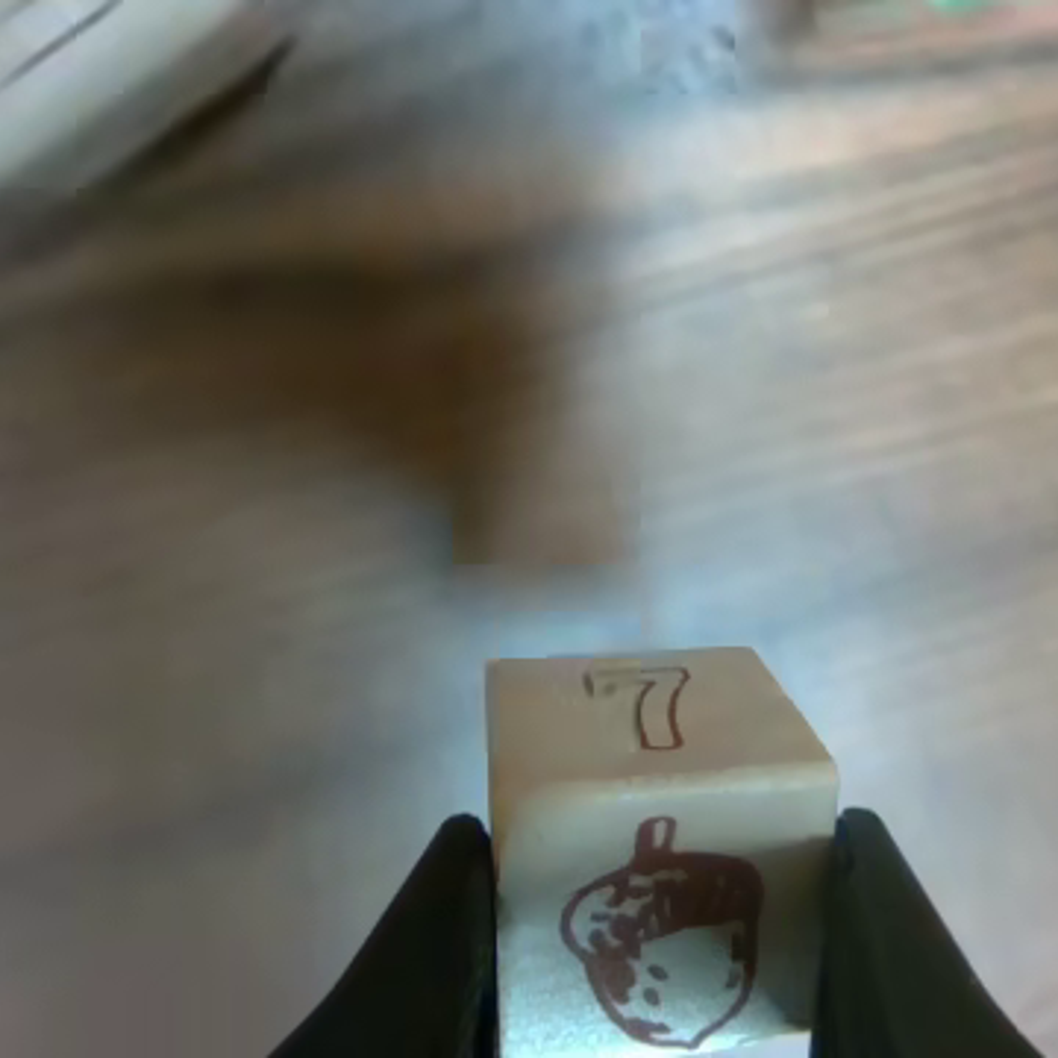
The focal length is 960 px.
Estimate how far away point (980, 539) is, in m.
0.149
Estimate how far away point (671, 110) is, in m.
0.119
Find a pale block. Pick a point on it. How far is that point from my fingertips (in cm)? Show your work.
Where the fingertips would meet: pixel (633, 868), depth ≈ 9.5 cm
Pale block: pixel (662, 774), depth ≈ 8.4 cm
Ahead = object depth - fingertip depth = 8.4 - 9.5 = -1.1 cm
Right of the fingertips ≈ 0.3 cm
Down from the fingertips ≈ -1.2 cm
Distance = √(ahead² + right² + down²) = √((-1.1)² + 0.3² + (-1.2)²) = 1.7 cm
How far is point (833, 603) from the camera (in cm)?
14.9
